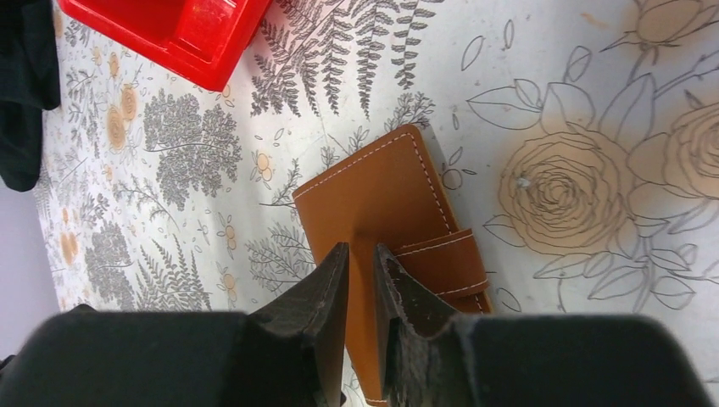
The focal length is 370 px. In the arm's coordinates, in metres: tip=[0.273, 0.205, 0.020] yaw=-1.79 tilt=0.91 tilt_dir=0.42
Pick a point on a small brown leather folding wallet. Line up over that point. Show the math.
Small brown leather folding wallet: at (373, 203)
Spot straight below the gripper: (371, 248)
Gap right in the picture ≈ 0.000 m
Gap up in the picture ≈ 0.019 m
Picture right, in the arm's axes = (cos(yaw), sin(yaw)) = (cos(-1.79), sin(-1.79)) = (-0.217, -0.976)
Picture up, in the arm's axes = (-sin(yaw), cos(yaw)) = (0.976, -0.217)
Move = gap right × picture right + gap up × picture up = 0.000 × (-0.217, -0.976) + 0.019 × (0.976, -0.217) = (0.019, -0.004) m
Target = tip + move = (0.273, 0.205) + (0.019, -0.004) = (0.292, 0.201) m
Length of the move = √(0.019² + (-0.004)²) = 0.019 m
Lined up already (within 0.02 m)? 0.019 < 0.02, so yes
